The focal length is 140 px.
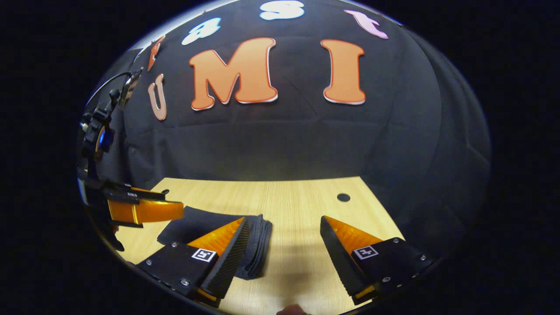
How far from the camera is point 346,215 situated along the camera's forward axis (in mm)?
413

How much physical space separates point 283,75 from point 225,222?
1.865 ft

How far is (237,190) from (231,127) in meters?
0.307

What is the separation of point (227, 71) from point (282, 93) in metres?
0.221

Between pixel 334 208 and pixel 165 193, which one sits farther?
pixel 165 193

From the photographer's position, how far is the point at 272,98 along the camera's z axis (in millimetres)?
427

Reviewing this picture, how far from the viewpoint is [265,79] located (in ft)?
1.275

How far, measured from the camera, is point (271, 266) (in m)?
0.258

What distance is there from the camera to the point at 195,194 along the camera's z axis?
56.4 cm

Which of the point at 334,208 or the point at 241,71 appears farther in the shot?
the point at 334,208

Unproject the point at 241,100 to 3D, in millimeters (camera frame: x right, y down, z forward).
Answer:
(-136, -239, 435)

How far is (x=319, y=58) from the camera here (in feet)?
1.090

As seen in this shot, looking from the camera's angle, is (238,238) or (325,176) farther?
(325,176)

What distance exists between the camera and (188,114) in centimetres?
47.3

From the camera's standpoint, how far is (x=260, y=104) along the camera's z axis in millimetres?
443

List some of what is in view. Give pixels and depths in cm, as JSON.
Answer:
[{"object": "jeans", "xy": [258, 245], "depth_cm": 31.0}]

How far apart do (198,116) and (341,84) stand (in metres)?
0.555

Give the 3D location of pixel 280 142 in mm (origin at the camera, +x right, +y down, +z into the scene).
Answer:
(-1, -79, 530)
